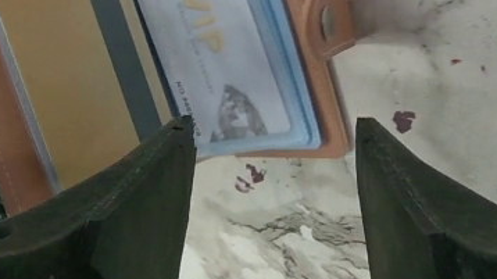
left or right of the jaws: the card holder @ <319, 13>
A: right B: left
A: right
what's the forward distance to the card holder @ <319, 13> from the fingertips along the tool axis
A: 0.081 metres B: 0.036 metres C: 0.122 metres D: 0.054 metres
B: 0.036 metres
